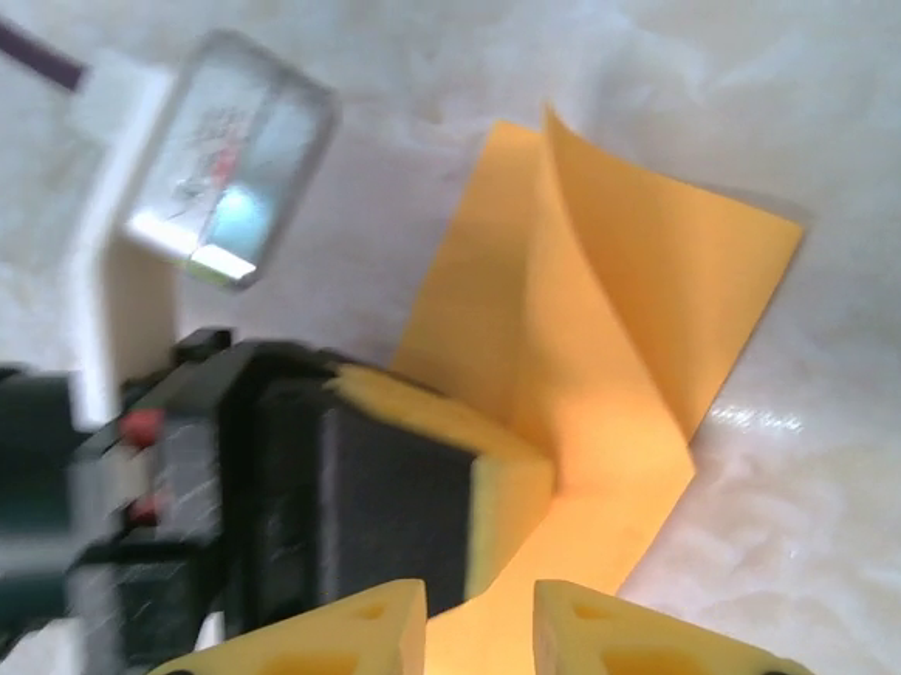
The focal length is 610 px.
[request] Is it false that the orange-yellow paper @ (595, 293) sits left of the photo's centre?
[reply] Yes.
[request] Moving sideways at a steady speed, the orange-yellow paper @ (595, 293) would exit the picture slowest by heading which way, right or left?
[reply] Left.
